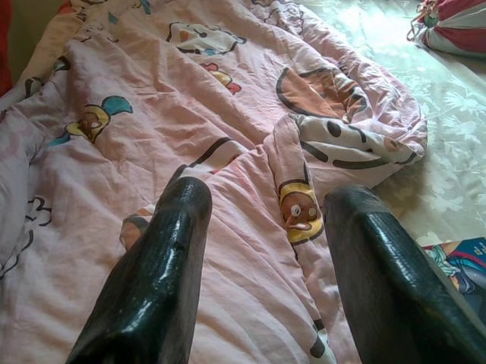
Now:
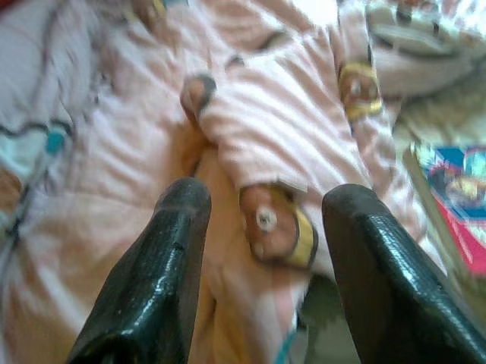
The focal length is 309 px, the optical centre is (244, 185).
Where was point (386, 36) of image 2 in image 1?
[321, 147]
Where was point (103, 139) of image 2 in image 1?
[35, 293]
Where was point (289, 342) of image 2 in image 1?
out of view
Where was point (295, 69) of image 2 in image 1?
[236, 195]
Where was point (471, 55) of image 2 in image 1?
[398, 157]
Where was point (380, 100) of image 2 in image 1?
[320, 217]
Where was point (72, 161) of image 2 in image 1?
out of view
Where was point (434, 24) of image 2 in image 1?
[361, 134]
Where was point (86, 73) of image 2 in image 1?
[20, 205]
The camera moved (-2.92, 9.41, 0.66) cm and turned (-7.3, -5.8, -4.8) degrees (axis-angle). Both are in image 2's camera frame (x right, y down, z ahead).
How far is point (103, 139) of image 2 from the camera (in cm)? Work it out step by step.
Same point in image 1: (35, 293)
Lens distortion: small
Corrected for the turn = (35, 293) rotated by (7.3, 5.8, 4.8) degrees = (77, 231)
Disparity in y = 231 - 139 = 92 px
Pixels from centre = 231 - 185 = 46 px
Depth = (focal length * move down - pixels from centre * move ahead) / disparity = (309 * 9.41 - 46 * 0.66) / 92 = (2907.69 - 30.36) / 92 = 2877.33 / 92 = 31.3 cm
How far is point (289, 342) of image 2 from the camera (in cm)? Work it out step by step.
Same point in image 1: out of view, so can't triangulate
Depth: about 16.6 cm
